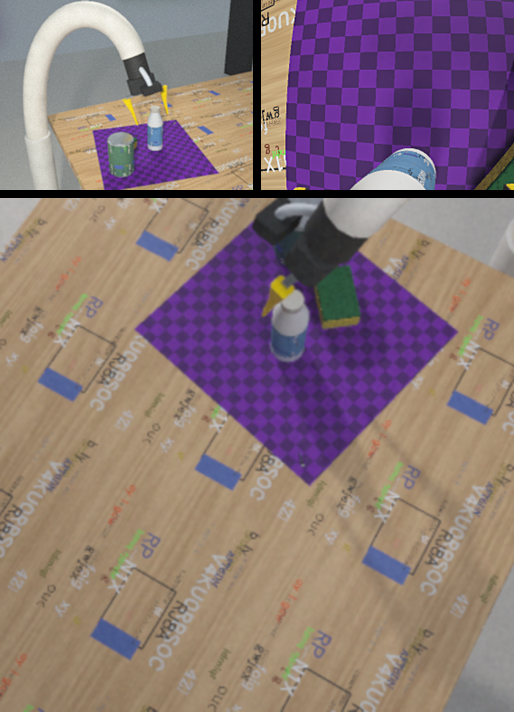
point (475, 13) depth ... 0.21 m
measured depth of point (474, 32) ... 0.21 m
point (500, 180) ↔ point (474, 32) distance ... 0.13 m
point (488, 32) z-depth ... 0.21 m
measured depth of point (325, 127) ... 0.24 m
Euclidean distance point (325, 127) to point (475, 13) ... 0.19 m
